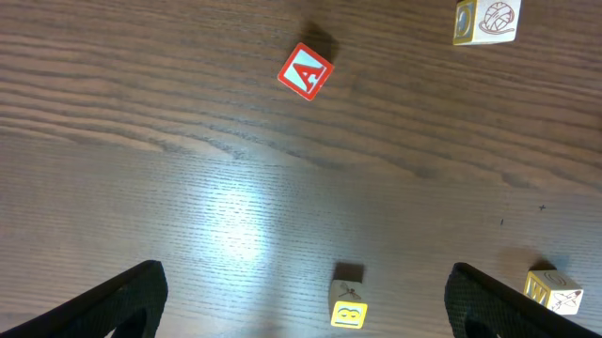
Verify: TCP axis passes within 2 centimeters of the red-and-white block. Answer yes or no. No
Find how much the cube located at <348, 303> is above or below the end effector axis, per the wrist camera. (in cm) Just the number. Positive means up. -15.8
Determine the left-right offset of the cube located at <348, 303> from the fingertips. (in cm) Just the number. Count left as positive. -4.1
